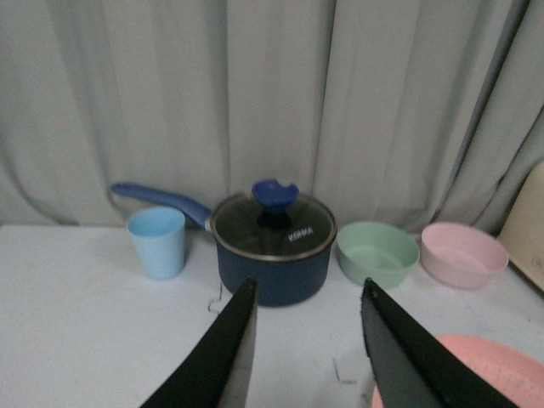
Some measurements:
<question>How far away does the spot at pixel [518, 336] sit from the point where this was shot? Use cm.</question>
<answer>Looks like 41.9 centimeters.</answer>
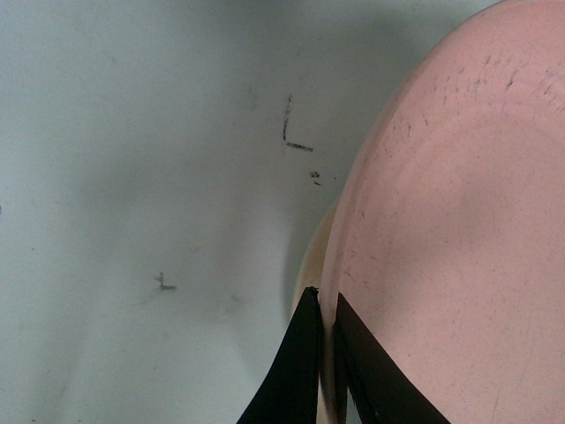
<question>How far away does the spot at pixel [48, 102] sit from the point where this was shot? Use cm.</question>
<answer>Looks like 17.7 centimeters.</answer>
